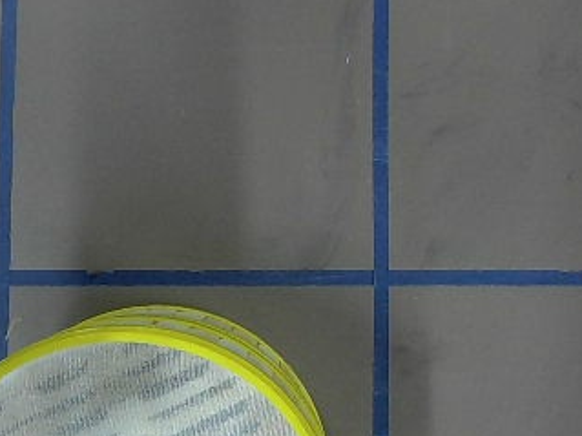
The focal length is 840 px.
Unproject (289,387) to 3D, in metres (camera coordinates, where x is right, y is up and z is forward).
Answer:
(-0.001, -0.096, 0.484)

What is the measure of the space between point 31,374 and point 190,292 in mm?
125

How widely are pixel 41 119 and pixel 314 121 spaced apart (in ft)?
0.585

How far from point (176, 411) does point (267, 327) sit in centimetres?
10.4

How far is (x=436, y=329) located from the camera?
55.0 centimetres

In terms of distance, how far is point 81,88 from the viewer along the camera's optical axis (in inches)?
21.84

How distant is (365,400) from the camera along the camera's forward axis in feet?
1.806

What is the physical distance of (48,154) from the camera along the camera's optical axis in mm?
555

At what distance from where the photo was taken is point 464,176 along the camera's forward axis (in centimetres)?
55.1

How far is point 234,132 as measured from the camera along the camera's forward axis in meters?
0.553

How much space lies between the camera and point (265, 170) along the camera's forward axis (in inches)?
21.75

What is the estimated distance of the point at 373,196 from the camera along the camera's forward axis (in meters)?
0.551

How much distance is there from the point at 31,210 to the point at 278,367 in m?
0.192

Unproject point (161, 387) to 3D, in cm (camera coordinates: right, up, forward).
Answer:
(-7.0, -9.2, 46.5)

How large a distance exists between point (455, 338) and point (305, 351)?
0.098 metres

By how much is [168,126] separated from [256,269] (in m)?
0.109

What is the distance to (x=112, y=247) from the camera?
1.816 feet

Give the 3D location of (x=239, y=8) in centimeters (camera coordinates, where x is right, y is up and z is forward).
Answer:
(-3.4, 13.8, 55.4)
